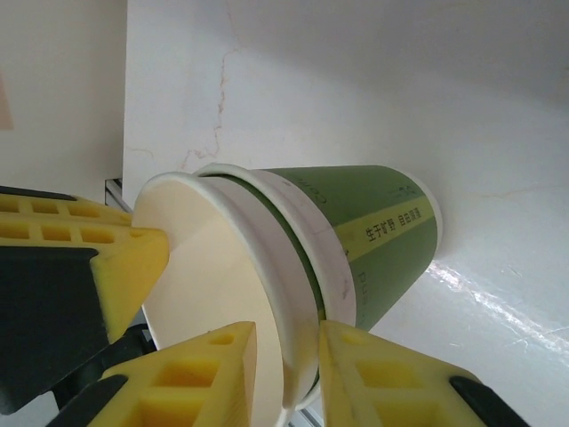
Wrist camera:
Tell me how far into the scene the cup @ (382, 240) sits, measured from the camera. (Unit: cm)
12.2
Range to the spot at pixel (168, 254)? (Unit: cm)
13.9
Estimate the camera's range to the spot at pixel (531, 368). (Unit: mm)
168
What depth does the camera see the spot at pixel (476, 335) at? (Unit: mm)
184
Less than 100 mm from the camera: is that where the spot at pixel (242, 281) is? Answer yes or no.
no
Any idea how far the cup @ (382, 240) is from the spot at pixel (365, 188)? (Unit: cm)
2.4
